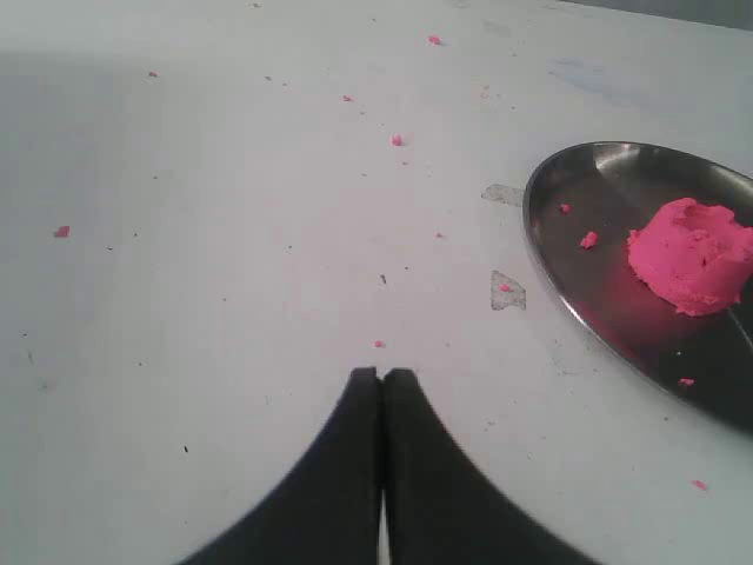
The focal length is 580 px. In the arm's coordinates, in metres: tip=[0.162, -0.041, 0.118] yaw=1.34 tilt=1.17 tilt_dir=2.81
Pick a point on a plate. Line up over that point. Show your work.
Plate: pixel (565, 296)
Spot straight below the gripper: below the picture
Offset right in the picture ≈ 0.133 m
Offset up in the picture ≈ 0.155 m
Picture right, in the arm's axes = (cos(yaw), sin(yaw)) = (cos(1.34), sin(1.34)) = (0.229, 0.973)
Picture up, in the arm's axes = (-sin(yaw), cos(yaw)) = (-0.973, 0.229)
Move = offset right × picture right + offset up × picture up = 0.133 × (0.229, 0.973) + 0.155 × (-0.973, 0.229) = (-0.120, 0.165) m
New position = tip + move = (0.162, -0.041) + (-0.120, 0.165) = (0.042, 0.124) m
Distance to move = √((-0.120)² + 0.165²) = 0.204 m
Lined up to begin with (within 0.02 m)? 0.204 ≥ 0.02, so no
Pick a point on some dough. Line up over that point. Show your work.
Dough: pixel (691, 254)
Spot straight below the gripper: below the picture
Offset right in the picture ≈ 0.199 m
Offset up in the picture ≈ 0.174 m
Picture right, in the arm's axes = (cos(yaw), sin(yaw)) = (cos(1.34), sin(1.34)) = (0.229, 0.973)
Picture up, in the arm's axes = (-sin(yaw), cos(yaw)) = (-0.973, 0.229)
Move = offset right × picture right + offset up × picture up = 0.199 × (0.229, 0.973) + 0.174 × (-0.973, 0.229) = (-0.124, 0.233) m
New position = tip + move = (0.162, -0.041) + (-0.124, 0.233) = (0.038, 0.192) m
Distance to move = √((-0.124)² + 0.233²) = 0.264 m
Lined up to begin with (within 0.02 m)? 0.264 ≥ 0.02, so no
